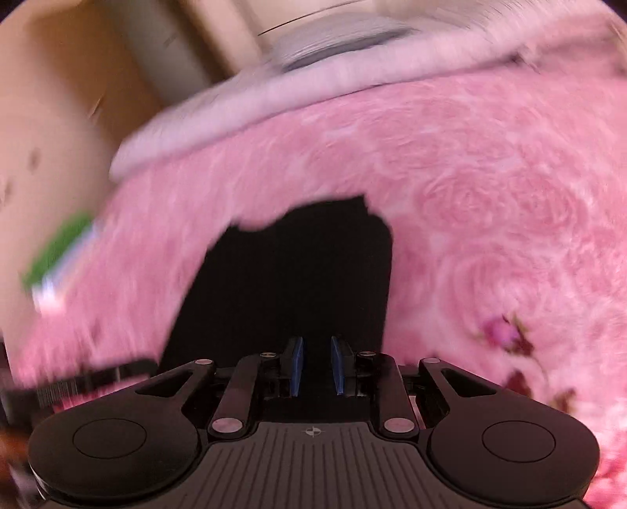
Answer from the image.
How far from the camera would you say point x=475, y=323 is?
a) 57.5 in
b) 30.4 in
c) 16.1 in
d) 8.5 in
d
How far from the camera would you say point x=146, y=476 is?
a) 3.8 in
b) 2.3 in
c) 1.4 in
c
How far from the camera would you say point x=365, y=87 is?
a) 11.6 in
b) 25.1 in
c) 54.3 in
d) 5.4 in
b
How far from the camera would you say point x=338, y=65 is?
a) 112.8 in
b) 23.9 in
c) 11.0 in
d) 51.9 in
b
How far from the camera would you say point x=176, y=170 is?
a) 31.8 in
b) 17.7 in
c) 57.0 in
a
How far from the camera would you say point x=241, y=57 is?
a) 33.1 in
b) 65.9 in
b
